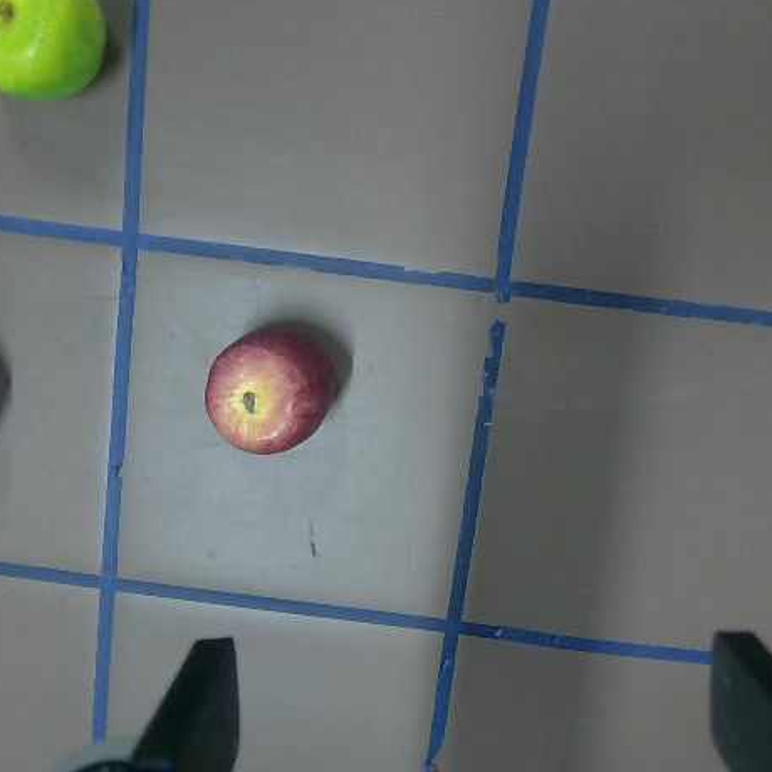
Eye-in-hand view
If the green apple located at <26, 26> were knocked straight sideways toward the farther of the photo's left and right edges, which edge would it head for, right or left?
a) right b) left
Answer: a) right
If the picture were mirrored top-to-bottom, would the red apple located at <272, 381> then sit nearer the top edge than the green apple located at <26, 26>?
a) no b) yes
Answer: b) yes
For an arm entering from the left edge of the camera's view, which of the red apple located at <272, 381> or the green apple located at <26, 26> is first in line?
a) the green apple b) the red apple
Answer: a) the green apple
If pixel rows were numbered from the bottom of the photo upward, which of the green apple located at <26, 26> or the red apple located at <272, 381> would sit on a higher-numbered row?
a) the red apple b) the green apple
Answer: b) the green apple
